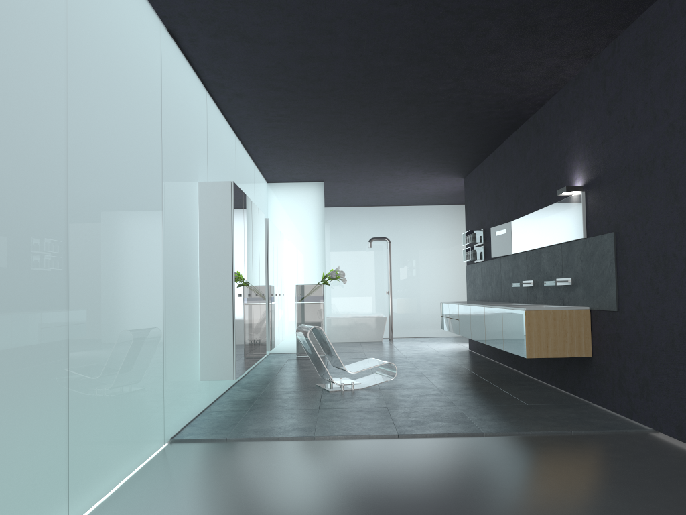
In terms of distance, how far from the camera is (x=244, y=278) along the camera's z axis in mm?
7274

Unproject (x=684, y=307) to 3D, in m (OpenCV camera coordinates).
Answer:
(2.79, 0.30, 4.86)

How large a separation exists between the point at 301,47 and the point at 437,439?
403cm

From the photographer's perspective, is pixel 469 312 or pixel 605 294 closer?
pixel 605 294

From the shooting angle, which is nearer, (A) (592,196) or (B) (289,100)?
(A) (592,196)

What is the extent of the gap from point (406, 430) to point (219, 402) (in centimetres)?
267

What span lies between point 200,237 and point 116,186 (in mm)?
2448

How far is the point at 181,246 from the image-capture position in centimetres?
590

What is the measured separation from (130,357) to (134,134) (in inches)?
67.3

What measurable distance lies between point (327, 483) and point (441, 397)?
341 centimetres

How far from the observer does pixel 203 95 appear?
7046 millimetres

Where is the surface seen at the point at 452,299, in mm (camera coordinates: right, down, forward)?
(3122, 824, 16929)

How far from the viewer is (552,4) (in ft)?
17.1

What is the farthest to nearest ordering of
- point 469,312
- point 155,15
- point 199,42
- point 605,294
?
point 469,312, point 605,294, point 199,42, point 155,15

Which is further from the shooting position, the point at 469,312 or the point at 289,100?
the point at 469,312

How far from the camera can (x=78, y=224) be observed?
3.58 meters

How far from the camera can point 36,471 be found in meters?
3.03

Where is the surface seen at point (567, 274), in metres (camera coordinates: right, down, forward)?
(2.75, 0.05, 7.27)

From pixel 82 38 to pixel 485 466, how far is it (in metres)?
4.02

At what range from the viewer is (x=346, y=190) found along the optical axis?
1435cm

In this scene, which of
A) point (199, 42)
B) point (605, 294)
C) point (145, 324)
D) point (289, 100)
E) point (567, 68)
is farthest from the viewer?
point (289, 100)

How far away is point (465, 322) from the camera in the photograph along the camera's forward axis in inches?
386

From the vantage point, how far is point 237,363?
6691 millimetres
